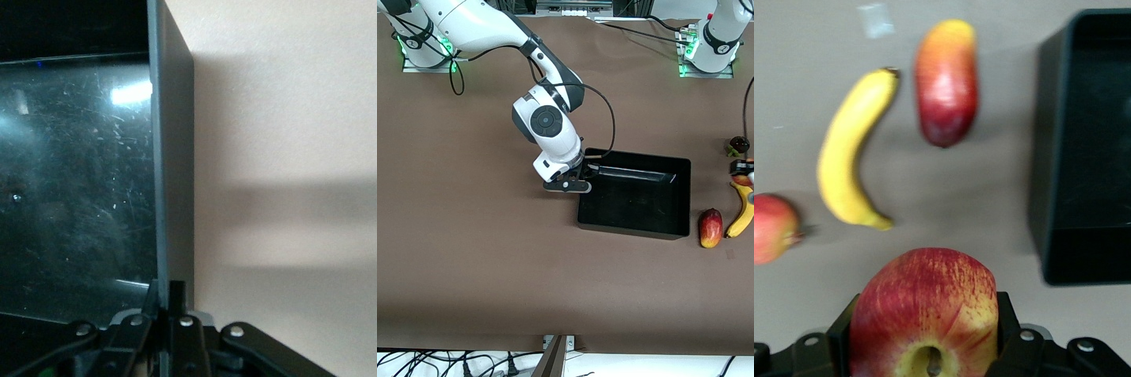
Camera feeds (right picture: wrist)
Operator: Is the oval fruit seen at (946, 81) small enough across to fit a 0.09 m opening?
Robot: yes
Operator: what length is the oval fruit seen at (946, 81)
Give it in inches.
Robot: 4.5
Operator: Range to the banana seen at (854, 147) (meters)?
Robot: 0.325
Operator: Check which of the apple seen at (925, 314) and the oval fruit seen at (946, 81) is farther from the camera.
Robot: oval fruit
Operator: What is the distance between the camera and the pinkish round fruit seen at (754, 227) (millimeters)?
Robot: 326
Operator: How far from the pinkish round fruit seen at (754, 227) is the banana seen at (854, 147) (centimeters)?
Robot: 13.8
